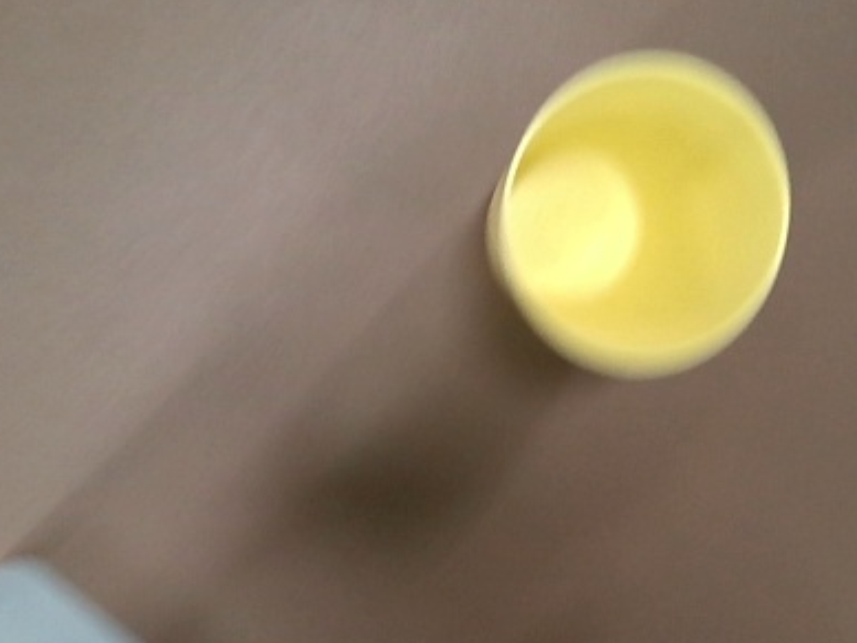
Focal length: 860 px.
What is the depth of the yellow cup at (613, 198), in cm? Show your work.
True size ≈ 8.9 cm
Edges: (516, 150), (772, 278)
Apparent size = sqrt((772 - 516)^2 + (278 - 150)^2) = 286 px
Depth = focal length * true size / apparent size = 860 * 8.9 / 286 = 26.8 cm
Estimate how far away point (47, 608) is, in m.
0.299
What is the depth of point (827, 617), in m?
0.336
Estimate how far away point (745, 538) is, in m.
0.324
